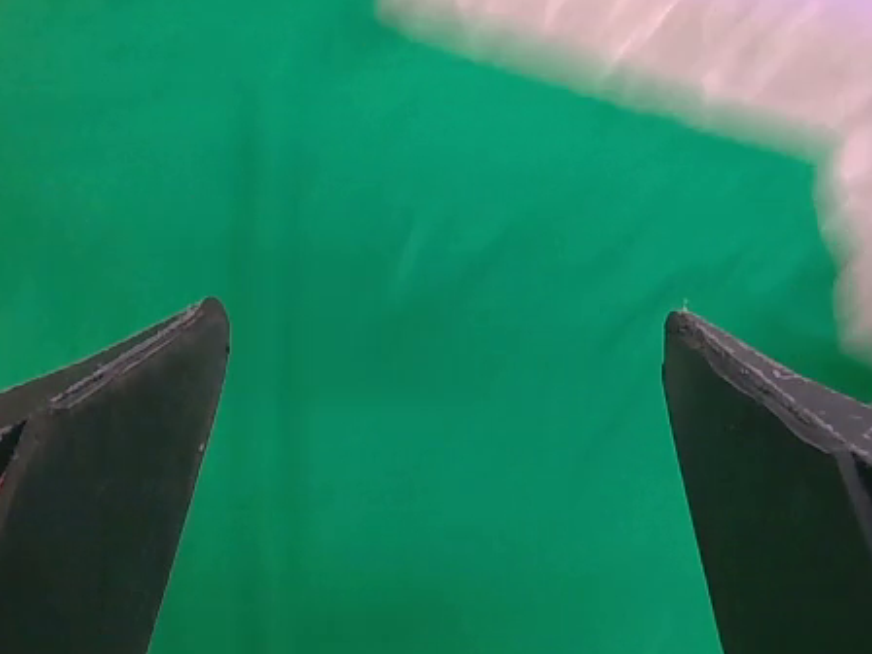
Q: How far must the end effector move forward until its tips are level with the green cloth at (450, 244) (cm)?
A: Roughly 19.7 cm.
